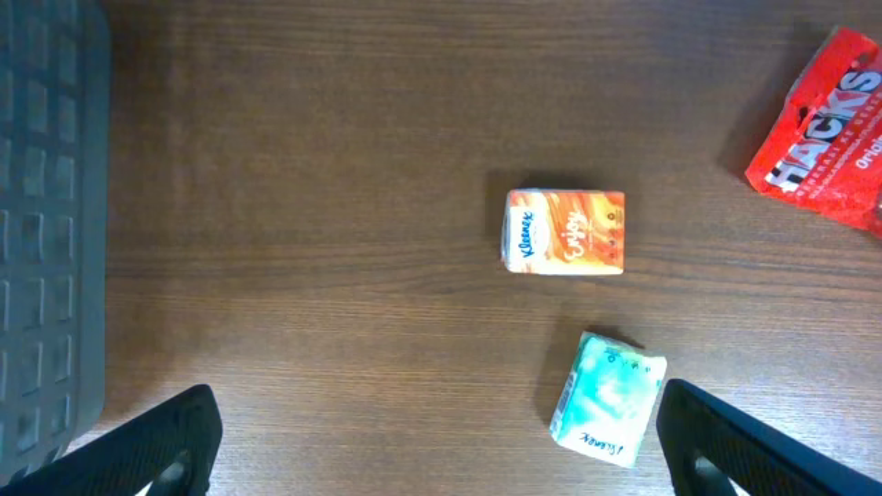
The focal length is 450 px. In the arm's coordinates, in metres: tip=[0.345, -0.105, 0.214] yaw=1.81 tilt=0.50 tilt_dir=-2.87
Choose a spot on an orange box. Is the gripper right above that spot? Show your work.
Orange box: at (565, 225)
Spot straight below the gripper: (445, 309)
Offset right in the picture ≈ 0.077 m
Offset up in the picture ≈ 0.058 m
Picture right, in the arm's axes = (cos(yaw), sin(yaw)) = (cos(1.81), sin(1.81)) = (-0.237, 0.972)
Picture up, in the arm's axes = (-sin(yaw), cos(yaw)) = (-0.972, -0.237)
Move = offset right * picture right + offset up * picture up = 0.077 * (-0.237, 0.972) + 0.058 * (-0.972, -0.237) = (-0.075, 0.061) m
New position = tip + move = (0.345, -0.105) + (-0.075, 0.061) = (0.270, -0.044) m
Length of the move = sqrt((-0.075)^2 + 0.061^2) = 0.097 m
Lined up (within 0.02 m)? 0.097 >= 0.02, so no
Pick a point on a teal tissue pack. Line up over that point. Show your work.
Teal tissue pack: at (616, 376)
Spot straight below the gripper: (445, 309)
Offset right in the picture ≈ 0.110 m
Offset up in the picture ≈ -0.039 m
Picture right, in the arm's axes = (cos(yaw), sin(yaw)) = (cos(1.81), sin(1.81)) = (-0.237, 0.972)
Picture up, in the arm's axes = (-sin(yaw), cos(yaw)) = (-0.972, -0.237)
Move = offset right * picture right + offset up * picture up = 0.110 * (-0.237, 0.972) + (-0.039) * (-0.972, -0.237) = (0.012, 0.116) m
New position = tip + move = (0.345, -0.105) + (0.012, 0.116) = (0.357, 0.011) m
Length of the move = sqrt(0.012^2 + 0.116^2) = 0.117 m
Lined up before the move (within 0.02 m)? 0.117 >= 0.02, so no
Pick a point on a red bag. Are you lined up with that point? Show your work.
Red bag: at (816, 166)
Spot straight below the gripper: (445, 309)
Offset right in the picture ≈ 0.242 m
Offset up in the picture ≈ 0.099 m
Picture right, in the arm's axes = (cos(yaw), sin(yaw)) = (cos(1.81), sin(1.81)) = (-0.237, 0.972)
Picture up, in the arm's axes = (-sin(yaw), cos(yaw)) = (-0.972, -0.237)
Move = offset right * picture right + offset up * picture up = 0.242 * (-0.237, 0.972) + 0.099 * (-0.972, -0.237) = (-0.154, 0.212) m
New position = tip + move = (0.345, -0.105) + (-0.154, 0.212) = (0.191, 0.107) m
Length of the move = sqrt((-0.154)^2 + 0.212^2) = 0.262 m
Lined up (within 0.02 m)? 0.262 >= 0.02, so no
